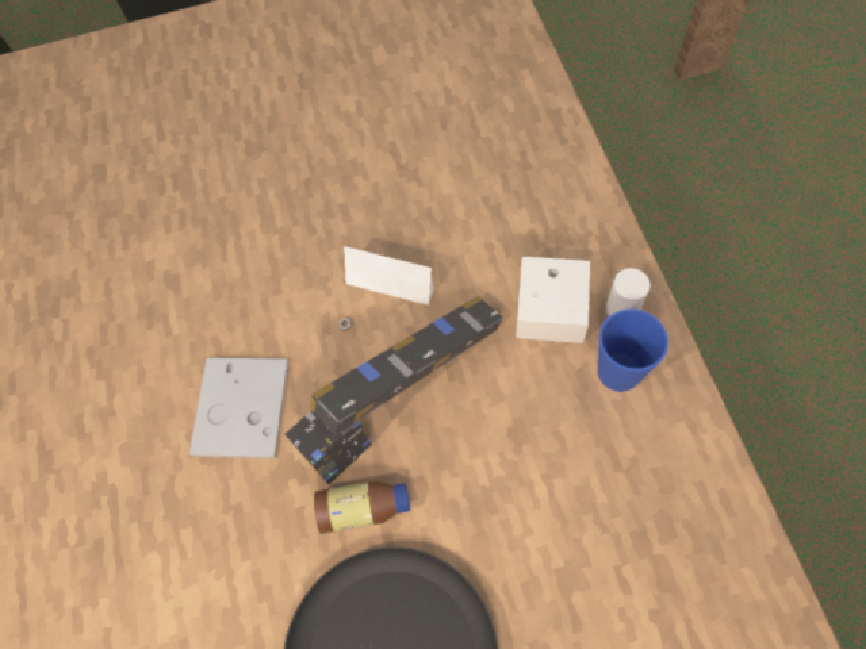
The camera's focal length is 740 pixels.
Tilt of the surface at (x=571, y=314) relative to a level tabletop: 0°
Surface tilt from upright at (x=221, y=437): 90°
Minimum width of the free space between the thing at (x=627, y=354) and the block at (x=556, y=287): 0.02 meters
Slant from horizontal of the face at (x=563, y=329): 88°
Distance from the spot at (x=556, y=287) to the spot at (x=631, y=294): 0.08 meters
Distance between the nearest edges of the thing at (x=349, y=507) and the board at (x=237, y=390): 0.07 meters
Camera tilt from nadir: 25°
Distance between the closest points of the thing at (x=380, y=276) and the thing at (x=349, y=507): 0.22 meters
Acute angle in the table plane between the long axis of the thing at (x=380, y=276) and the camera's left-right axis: 18°
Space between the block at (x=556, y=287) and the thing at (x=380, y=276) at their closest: 0.10 meters
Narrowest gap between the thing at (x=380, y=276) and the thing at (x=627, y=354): 0.21 meters
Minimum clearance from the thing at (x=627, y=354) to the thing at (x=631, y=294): 0.03 meters
